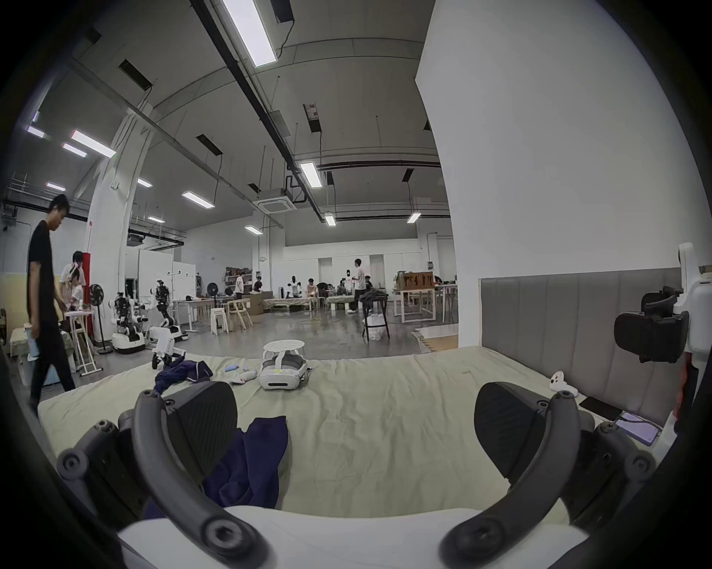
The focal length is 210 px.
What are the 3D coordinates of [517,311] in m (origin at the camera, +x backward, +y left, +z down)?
(-0.741, -0.703, 0.115)

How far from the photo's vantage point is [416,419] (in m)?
0.50

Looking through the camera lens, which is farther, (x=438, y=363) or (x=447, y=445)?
(x=438, y=363)

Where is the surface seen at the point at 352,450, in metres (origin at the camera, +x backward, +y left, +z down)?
(-0.391, 0.009, 0.383)

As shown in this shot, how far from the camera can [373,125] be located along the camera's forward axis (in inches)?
188.42

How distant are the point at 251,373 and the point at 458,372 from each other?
88.3 cm

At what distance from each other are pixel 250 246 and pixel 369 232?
4.82 m

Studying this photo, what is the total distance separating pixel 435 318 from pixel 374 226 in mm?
5008

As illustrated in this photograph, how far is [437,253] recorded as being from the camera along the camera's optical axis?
7651mm

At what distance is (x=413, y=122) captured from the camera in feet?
15.12

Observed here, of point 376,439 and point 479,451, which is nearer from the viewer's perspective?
point 479,451

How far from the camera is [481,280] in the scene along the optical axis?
105.2 centimetres

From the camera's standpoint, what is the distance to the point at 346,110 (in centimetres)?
422.9

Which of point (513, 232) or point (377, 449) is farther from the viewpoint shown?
point (513, 232)

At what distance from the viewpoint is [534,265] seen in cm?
68.1

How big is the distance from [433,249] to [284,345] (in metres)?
7.37

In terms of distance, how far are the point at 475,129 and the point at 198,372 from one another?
6.312 ft

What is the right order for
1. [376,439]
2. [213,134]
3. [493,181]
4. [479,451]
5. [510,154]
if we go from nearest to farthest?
[479,451], [376,439], [510,154], [493,181], [213,134]

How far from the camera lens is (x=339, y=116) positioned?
4.42 m

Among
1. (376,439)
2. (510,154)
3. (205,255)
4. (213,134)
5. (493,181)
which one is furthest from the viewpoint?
(205,255)

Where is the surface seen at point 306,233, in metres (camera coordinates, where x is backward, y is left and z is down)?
(-8.073, 1.983, -2.078)

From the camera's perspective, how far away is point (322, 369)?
930 mm

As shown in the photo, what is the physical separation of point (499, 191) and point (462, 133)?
581mm
